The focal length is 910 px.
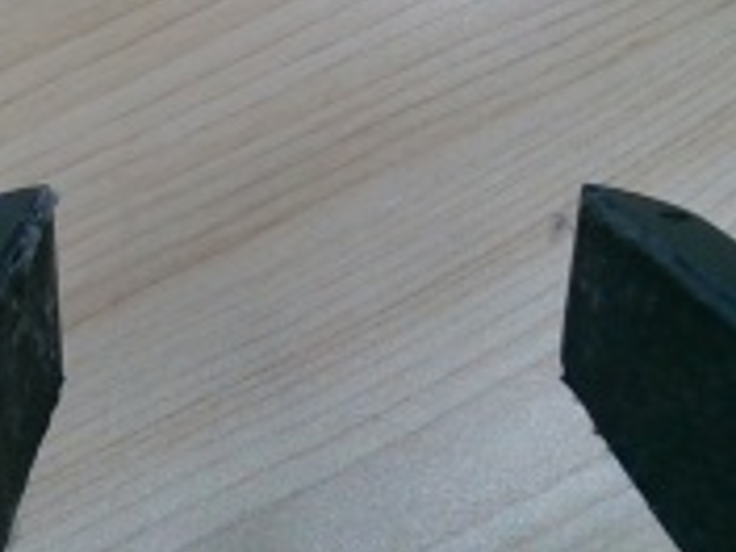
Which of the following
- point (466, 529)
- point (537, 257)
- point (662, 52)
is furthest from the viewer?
point (662, 52)

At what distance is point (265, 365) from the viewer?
16.5 cm

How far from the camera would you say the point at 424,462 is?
15.6 centimetres

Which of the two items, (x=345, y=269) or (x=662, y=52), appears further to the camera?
(x=662, y=52)

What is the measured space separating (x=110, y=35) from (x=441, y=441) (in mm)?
124

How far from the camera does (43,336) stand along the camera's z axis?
0.089 m

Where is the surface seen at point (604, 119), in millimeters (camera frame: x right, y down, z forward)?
(46, -32, 190)

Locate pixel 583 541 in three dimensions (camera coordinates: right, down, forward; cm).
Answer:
(3.2, 4.0, 15.0)

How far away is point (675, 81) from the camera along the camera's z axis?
0.194 metres

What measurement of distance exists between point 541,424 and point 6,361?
10.1 cm

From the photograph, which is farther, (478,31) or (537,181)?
(478,31)

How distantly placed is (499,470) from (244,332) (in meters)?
0.050

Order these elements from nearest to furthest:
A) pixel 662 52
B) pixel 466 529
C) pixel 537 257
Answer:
pixel 466 529, pixel 537 257, pixel 662 52

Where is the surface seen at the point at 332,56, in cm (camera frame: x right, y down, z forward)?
(-0.8, -4.9, 20.2)

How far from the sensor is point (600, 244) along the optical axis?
0.328ft

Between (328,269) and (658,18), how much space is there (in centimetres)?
9.2

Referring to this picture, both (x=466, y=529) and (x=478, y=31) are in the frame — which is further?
(x=478, y=31)

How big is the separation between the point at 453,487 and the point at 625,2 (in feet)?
0.377

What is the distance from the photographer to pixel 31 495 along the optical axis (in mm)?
155

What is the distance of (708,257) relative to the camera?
8.9 cm

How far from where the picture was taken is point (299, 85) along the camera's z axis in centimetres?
19.8

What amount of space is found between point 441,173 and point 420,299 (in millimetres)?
29

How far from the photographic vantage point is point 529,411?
0.160 m
